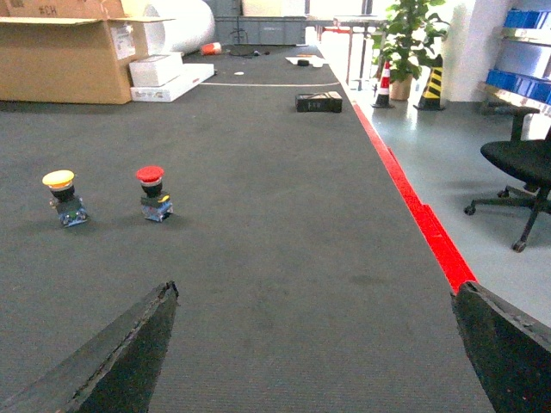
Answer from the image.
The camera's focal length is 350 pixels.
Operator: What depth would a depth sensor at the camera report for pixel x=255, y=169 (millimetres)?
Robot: Around 713 mm.
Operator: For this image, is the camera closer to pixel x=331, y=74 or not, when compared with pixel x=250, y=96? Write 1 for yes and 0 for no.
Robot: 0
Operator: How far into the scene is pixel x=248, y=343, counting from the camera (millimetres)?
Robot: Around 342 mm.
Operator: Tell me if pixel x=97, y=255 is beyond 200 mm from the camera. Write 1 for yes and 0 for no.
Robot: 1
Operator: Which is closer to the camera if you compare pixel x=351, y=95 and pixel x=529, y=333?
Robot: Pixel x=529, y=333.
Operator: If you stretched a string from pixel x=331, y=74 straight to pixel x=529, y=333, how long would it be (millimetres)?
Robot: Around 1734 mm.
